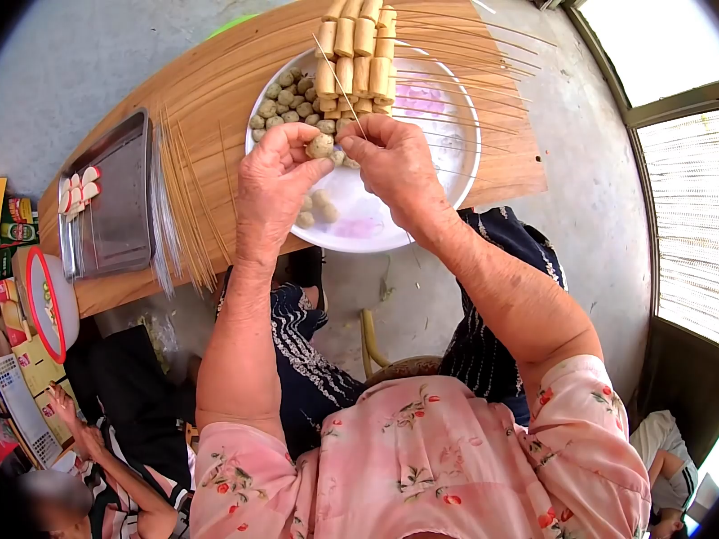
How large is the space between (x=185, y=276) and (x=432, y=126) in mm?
500

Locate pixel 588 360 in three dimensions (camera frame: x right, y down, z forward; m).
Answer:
(0.202, 0.082, 0.172)

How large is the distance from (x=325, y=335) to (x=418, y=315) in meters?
0.268

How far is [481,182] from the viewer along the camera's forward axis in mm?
387

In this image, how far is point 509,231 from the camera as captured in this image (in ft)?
1.059

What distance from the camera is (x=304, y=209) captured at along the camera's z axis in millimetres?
394

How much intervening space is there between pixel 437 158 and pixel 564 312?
0.933 ft

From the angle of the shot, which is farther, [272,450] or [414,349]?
[414,349]

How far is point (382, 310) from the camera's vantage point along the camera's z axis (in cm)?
74.5

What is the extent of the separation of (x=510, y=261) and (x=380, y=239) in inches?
8.90

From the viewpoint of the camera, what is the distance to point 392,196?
0.206 m

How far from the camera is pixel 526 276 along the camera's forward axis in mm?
207

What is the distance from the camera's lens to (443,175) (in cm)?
38.7

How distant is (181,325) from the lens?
0.808 metres

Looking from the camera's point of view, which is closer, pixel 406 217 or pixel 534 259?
pixel 406 217

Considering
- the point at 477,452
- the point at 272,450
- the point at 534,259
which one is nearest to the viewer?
the point at 477,452

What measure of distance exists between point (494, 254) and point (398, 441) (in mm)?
224

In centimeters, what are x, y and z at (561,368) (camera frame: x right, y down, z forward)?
(17.9, 9.0, 18.6)

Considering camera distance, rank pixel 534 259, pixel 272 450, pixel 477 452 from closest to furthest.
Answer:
1. pixel 477 452
2. pixel 272 450
3. pixel 534 259

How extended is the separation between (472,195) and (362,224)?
0.179 m

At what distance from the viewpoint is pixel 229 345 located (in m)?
0.231

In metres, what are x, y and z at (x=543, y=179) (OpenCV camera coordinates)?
(0.314, -0.154, 0.379)

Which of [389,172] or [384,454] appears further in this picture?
[384,454]
